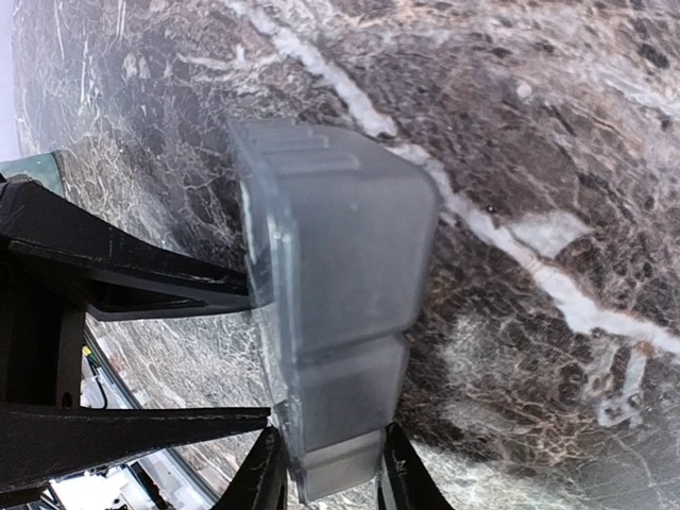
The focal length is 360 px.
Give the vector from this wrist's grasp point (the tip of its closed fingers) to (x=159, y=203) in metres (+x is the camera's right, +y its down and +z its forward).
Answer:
(-0.070, -0.073, 0.043)

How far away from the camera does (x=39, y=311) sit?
9.5 centimetres

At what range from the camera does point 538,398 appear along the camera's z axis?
0.066 meters

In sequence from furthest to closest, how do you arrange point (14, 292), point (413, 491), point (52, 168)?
point (52, 168)
point (14, 292)
point (413, 491)

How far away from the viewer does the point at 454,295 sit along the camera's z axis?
72mm

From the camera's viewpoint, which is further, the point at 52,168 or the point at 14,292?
the point at 52,168

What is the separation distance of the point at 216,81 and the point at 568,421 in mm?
125

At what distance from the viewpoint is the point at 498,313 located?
67 mm

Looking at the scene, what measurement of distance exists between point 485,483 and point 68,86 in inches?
11.59

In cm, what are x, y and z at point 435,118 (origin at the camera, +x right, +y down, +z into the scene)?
(1.9, -2.5, 6.2)

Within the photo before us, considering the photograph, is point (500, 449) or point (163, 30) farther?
point (163, 30)

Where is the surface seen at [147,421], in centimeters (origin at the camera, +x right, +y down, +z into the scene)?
(-4.2, 3.9, 7.1)

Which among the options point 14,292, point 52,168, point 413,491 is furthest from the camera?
point 52,168

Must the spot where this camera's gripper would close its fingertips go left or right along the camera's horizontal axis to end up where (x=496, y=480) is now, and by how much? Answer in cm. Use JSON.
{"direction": "right", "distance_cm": 4.6}

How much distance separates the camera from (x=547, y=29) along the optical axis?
0.043 m

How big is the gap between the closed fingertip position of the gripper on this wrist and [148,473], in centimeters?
81.0

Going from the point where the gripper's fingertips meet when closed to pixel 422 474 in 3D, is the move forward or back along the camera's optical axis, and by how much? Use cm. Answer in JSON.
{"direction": "back", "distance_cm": 2.7}

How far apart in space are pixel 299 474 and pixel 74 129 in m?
0.237

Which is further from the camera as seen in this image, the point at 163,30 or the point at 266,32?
the point at 163,30

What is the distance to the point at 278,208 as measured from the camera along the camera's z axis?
4.6 centimetres

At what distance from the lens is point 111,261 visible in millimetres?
82

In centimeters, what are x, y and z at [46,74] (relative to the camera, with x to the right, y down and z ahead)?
(-23.7, -15.1, 21.4)

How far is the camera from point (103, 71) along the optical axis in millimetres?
138

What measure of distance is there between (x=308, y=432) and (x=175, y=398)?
19.6 cm

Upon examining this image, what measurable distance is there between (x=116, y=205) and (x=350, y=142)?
0.160 meters

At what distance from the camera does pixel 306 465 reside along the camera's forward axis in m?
0.075

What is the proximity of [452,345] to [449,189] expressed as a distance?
3.5 cm
